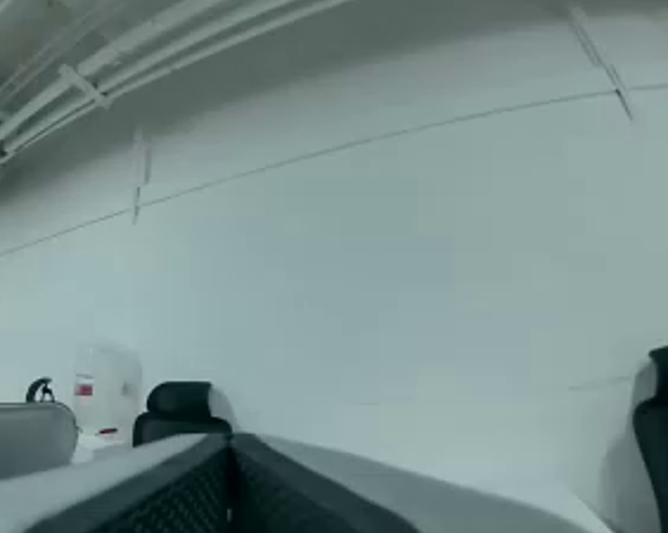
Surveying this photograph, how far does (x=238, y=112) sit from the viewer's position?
73.78 inches

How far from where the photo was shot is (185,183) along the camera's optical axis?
1.839m

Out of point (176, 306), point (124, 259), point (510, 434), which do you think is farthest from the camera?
point (124, 259)

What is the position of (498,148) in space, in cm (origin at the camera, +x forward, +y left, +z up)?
(145.9, -69.9, 47.6)

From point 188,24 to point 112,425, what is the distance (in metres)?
2.032

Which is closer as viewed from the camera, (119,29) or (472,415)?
(472,415)

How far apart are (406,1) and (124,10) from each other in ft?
5.627

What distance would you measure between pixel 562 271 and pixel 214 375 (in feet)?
4.778

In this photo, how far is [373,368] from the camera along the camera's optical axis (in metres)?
1.368

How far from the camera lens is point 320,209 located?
1586mm

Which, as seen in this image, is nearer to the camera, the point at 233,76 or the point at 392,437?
the point at 392,437

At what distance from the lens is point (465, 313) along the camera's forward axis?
4.391 feet

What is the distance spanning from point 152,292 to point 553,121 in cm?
204.6

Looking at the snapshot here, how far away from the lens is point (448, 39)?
1.655 metres

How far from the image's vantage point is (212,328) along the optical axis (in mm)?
1567

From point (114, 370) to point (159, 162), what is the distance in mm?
1266

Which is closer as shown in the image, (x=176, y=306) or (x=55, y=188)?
(x=176, y=306)

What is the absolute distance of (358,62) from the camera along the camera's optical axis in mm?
1749

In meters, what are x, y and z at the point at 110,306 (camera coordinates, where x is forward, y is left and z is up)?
(1.752, 1.250, -0.246)

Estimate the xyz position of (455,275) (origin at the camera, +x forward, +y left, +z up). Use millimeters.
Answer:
(1381, -461, -37)

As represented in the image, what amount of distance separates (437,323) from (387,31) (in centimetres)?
150.9

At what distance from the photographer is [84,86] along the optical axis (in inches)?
61.35

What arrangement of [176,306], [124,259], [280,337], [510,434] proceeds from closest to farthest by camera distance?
[510,434] → [280,337] → [176,306] → [124,259]
